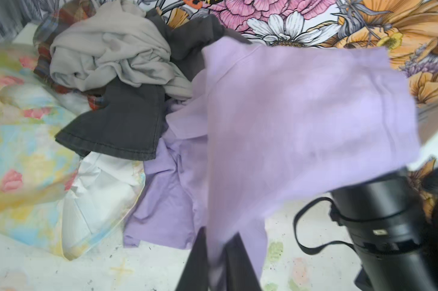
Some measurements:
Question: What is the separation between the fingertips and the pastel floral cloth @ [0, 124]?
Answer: 402 millimetres.

